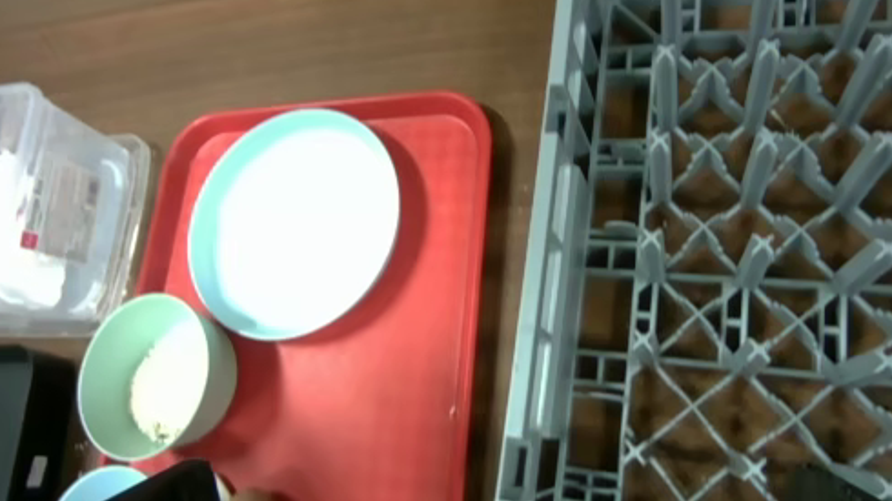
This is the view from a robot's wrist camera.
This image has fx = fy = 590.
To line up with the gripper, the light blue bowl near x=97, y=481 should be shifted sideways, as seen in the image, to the right.
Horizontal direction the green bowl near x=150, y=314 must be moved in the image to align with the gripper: right.
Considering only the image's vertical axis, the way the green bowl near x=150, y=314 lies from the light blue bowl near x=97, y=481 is up.
